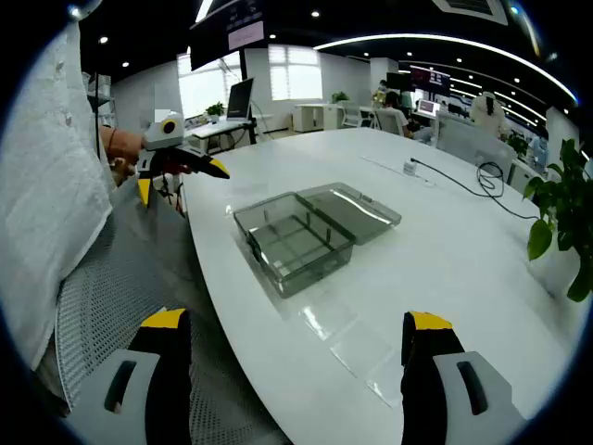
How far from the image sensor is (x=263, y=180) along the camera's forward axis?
51.8 centimetres

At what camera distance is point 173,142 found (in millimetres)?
285

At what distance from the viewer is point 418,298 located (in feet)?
0.686

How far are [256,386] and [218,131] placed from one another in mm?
948

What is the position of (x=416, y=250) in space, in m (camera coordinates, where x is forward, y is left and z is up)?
(0.278, -0.196, -0.040)

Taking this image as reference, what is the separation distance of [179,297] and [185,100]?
5.055 metres

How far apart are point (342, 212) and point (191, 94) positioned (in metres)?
5.047

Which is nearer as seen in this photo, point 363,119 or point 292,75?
point 363,119

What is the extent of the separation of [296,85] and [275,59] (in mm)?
987

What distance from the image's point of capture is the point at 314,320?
20.7 cm

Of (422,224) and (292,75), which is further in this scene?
(292,75)

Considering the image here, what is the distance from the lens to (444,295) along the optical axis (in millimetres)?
204

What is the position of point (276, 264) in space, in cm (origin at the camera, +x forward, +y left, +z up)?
(27.8, 3.0, -5.5)

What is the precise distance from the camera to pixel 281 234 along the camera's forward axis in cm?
33.1

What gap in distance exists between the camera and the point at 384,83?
310.5 centimetres

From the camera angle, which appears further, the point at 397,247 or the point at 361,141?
the point at 361,141

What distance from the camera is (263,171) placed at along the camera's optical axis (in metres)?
0.574
